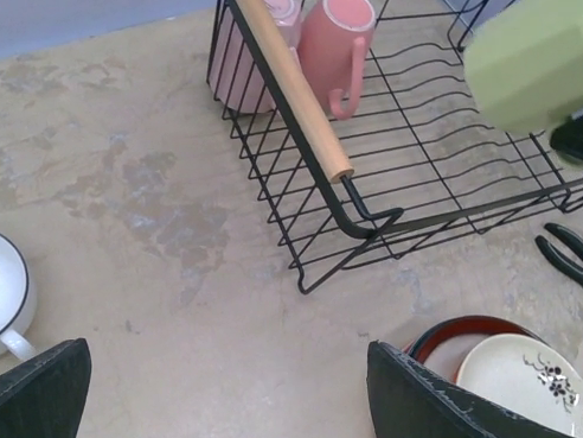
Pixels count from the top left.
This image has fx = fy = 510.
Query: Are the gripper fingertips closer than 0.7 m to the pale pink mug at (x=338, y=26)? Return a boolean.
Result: true
